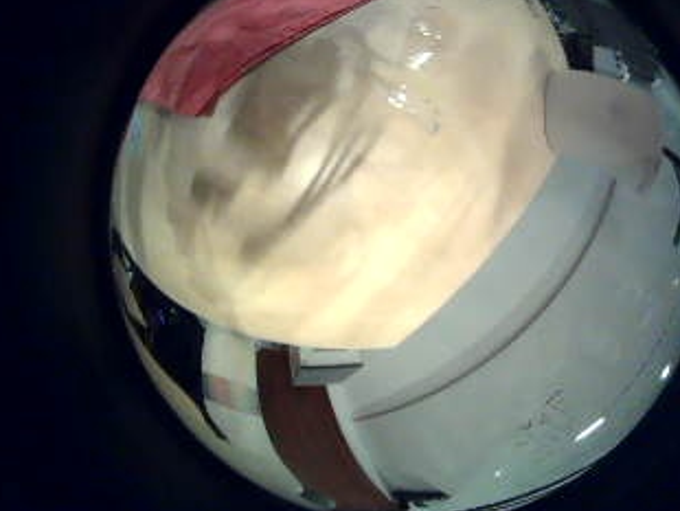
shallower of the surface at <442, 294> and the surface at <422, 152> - The surface at <422, 152>
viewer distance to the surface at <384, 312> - 25.6 cm
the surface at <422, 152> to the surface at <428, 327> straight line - 85.6 cm
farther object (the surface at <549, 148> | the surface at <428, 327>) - The surface at <428, 327>
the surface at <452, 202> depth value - 14.2 cm
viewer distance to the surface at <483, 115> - 7.7 cm
